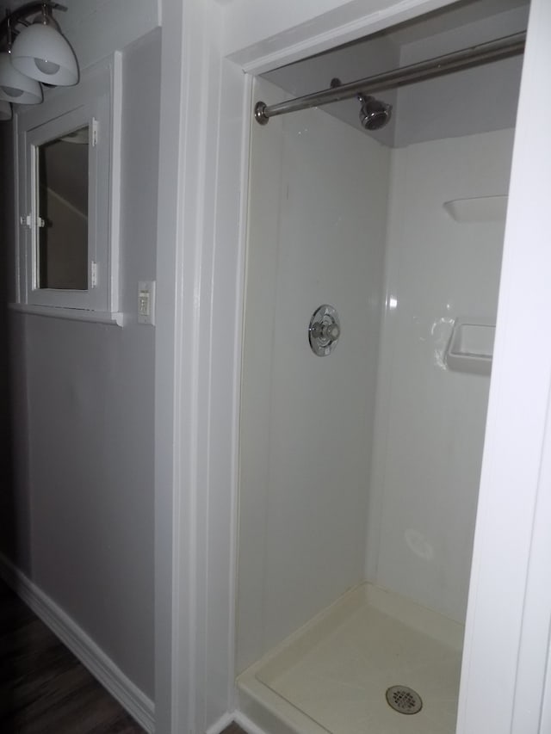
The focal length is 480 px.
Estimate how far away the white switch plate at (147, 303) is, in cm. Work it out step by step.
Opposite edges: (147, 281), (146, 324)
True size ≈ 11.4 cm
Apparent size = √((147 - 146)² + (324 - 281)²) = 43 px
Depth = focal length · true size / apparent size = 480 · 11.4 / 43 = 127.3 cm
